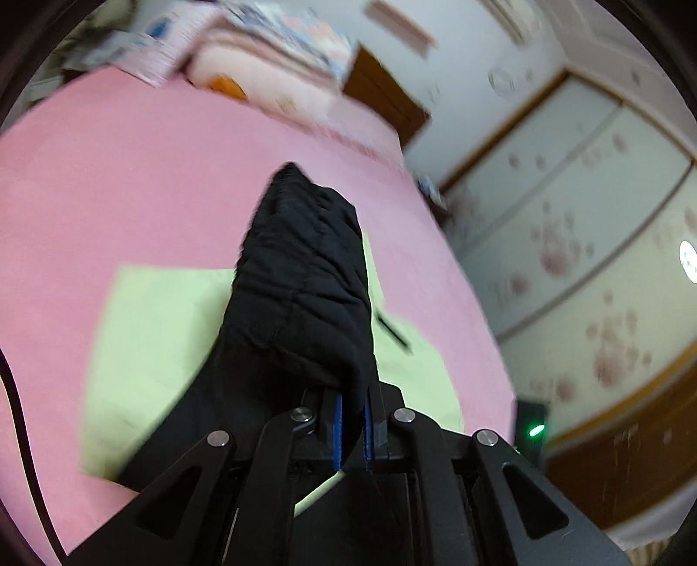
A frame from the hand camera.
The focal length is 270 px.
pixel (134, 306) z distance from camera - 21.8 centimeters
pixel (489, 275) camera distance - 160.0 centimeters
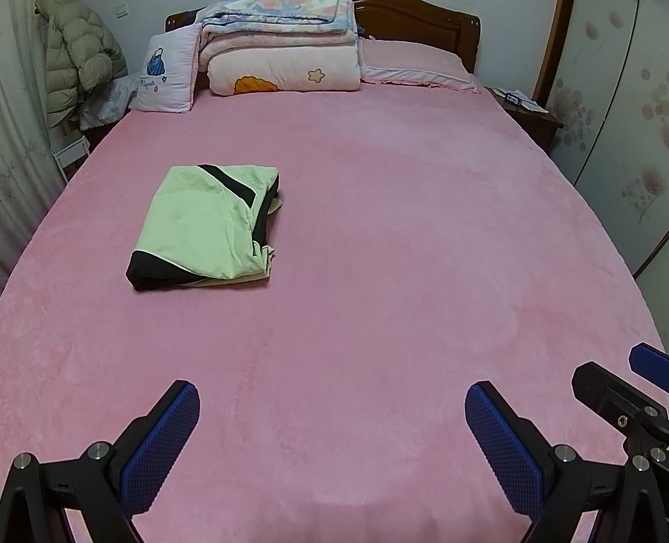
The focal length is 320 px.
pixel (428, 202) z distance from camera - 70.4 centimeters
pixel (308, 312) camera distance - 50.1 centimeters
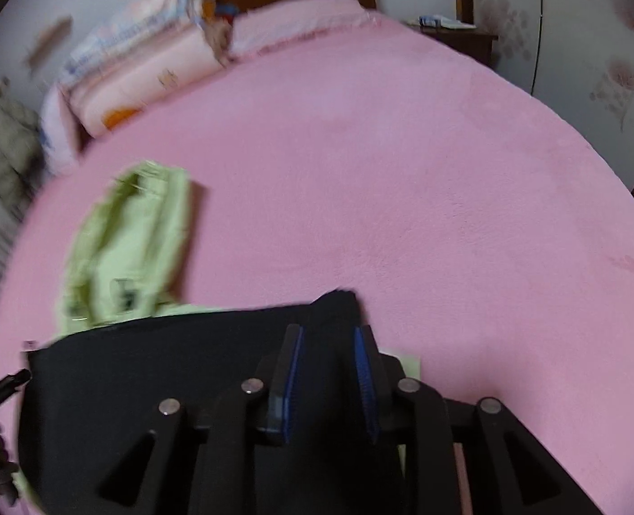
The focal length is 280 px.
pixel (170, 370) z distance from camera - 19.7 centimeters
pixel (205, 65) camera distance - 71.1 centimeters
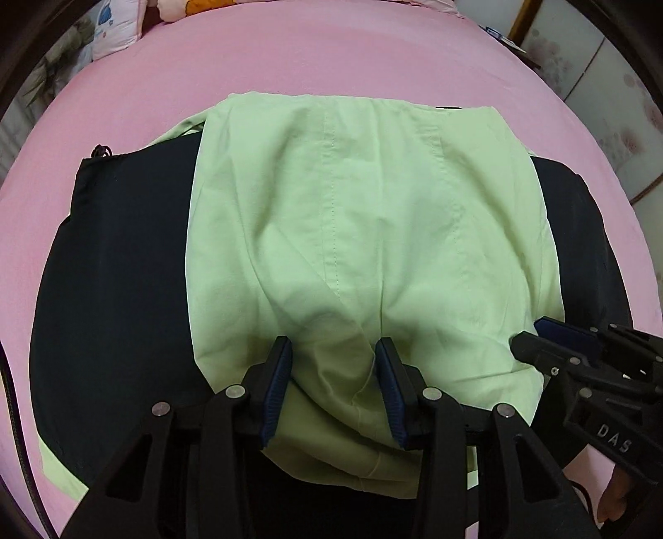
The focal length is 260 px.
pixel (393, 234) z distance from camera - 13.8 centimeters
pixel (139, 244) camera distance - 13.9 centimeters
